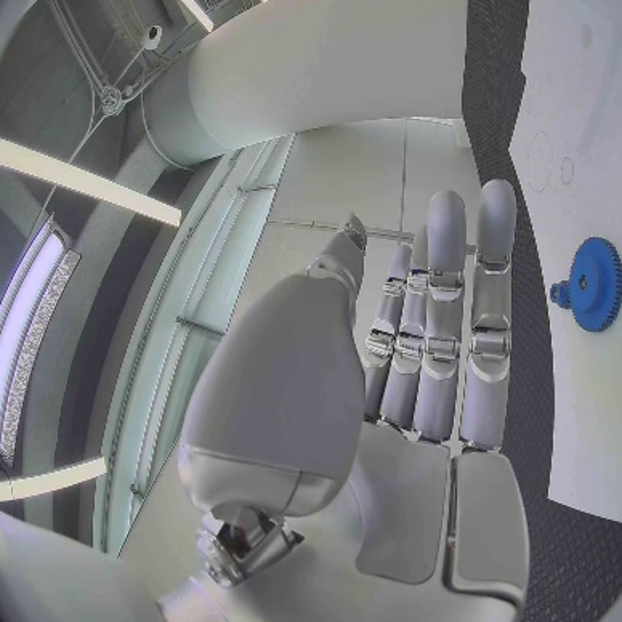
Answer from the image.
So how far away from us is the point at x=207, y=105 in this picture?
108.9 cm
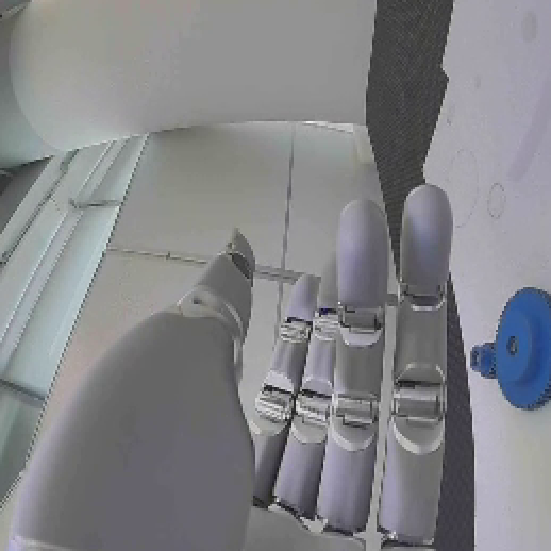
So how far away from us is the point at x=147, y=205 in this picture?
147.1 cm
